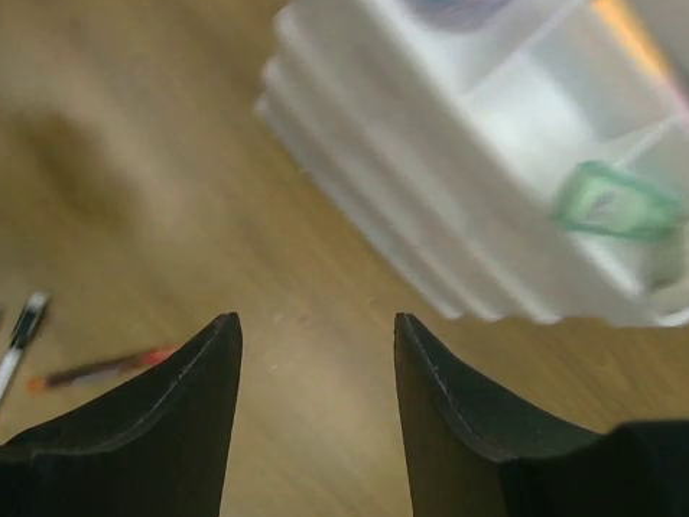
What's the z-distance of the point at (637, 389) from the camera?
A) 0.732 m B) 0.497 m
B
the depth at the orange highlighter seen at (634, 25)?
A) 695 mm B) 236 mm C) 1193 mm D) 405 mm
B
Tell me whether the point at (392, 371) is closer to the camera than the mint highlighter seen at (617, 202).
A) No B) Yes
A
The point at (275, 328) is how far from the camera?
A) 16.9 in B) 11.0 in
A
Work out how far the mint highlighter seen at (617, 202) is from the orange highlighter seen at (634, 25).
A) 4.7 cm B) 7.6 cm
B
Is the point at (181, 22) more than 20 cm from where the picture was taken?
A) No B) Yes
B
